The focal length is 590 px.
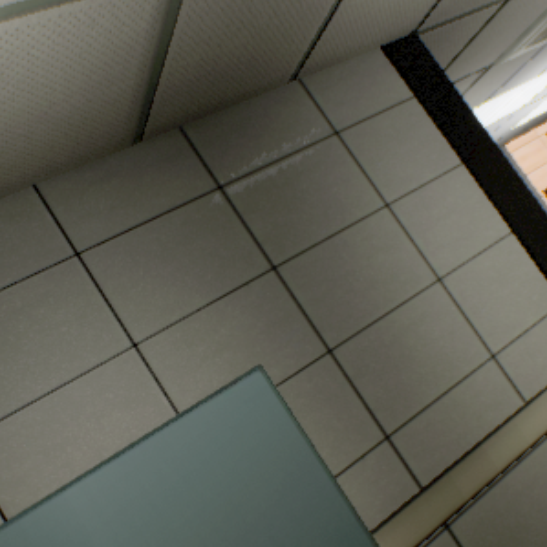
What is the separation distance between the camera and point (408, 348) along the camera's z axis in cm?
305

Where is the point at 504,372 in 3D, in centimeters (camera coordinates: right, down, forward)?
(118, 55, 323)

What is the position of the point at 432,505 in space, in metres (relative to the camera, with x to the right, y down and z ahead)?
(0.72, 1.08, 2.69)

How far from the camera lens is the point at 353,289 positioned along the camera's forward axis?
10.1 feet

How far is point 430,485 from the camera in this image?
8.95 ft

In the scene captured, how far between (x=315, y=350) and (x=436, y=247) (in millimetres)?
996

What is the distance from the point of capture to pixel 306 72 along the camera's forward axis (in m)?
3.46

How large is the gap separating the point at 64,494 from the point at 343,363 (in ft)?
4.75

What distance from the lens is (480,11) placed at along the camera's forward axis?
4424 millimetres

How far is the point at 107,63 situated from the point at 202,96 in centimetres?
74

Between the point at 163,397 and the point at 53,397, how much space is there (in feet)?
1.53

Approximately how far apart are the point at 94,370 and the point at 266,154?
1.48 m

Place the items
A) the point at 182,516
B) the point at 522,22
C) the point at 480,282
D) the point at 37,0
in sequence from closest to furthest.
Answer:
the point at 37,0 < the point at 182,516 < the point at 480,282 < the point at 522,22

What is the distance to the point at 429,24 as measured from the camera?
13.2 feet

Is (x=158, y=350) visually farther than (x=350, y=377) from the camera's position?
No

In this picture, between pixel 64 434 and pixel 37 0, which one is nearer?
pixel 37 0

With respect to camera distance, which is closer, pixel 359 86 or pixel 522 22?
pixel 359 86

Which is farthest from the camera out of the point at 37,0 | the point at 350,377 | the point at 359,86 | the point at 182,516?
the point at 359,86

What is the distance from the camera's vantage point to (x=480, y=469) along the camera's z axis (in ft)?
9.42

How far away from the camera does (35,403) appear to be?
87.5 inches

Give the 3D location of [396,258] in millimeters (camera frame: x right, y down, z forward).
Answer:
(618, -47, 3255)

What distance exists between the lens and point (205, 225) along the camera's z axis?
2883 mm

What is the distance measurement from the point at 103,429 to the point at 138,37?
150 centimetres
